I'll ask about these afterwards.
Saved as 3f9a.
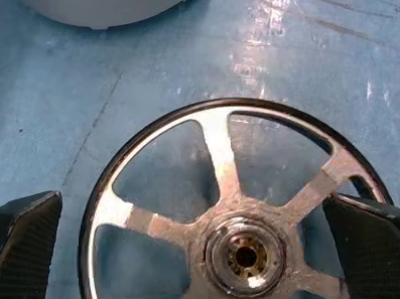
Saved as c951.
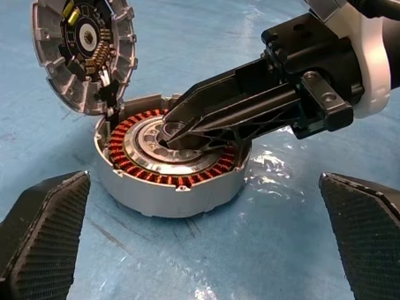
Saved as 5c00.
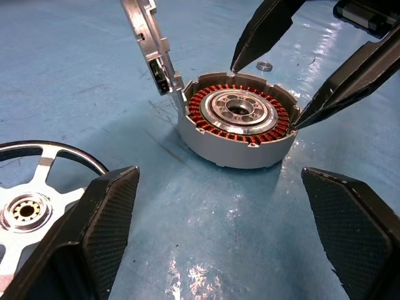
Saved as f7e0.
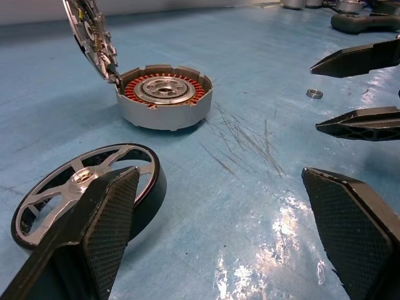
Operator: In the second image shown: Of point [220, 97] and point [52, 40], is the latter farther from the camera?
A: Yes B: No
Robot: B
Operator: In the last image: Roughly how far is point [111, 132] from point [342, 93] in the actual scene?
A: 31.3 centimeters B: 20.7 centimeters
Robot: A
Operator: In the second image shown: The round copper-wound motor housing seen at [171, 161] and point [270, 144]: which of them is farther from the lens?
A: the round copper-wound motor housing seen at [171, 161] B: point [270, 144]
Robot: B
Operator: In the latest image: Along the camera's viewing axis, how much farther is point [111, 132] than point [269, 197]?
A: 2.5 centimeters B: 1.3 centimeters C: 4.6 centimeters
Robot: C
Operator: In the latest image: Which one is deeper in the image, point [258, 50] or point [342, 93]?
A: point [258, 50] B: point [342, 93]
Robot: A
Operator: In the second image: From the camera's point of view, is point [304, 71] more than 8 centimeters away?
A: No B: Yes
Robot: B
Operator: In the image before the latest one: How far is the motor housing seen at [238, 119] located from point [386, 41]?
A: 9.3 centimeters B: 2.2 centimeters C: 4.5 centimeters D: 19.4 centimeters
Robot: A
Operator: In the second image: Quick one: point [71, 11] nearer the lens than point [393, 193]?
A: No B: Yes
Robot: A
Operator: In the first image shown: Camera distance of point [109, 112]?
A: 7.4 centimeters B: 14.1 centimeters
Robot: B
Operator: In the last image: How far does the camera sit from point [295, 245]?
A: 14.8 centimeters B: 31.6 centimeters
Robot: A
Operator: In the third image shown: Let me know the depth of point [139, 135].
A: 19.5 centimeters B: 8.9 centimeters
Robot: A
